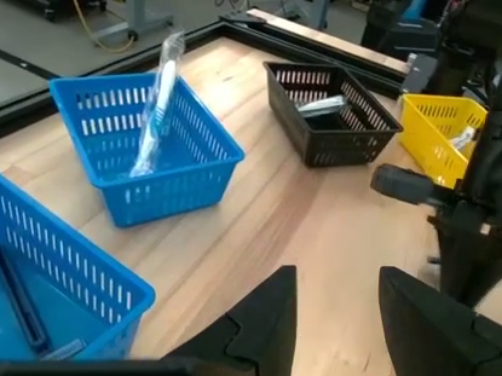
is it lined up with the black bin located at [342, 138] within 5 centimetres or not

Yes

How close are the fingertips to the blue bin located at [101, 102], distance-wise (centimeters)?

33.9

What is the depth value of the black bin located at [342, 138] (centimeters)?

39.6

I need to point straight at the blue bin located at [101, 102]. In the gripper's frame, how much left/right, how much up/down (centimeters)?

left by 19.7; up by 3.5

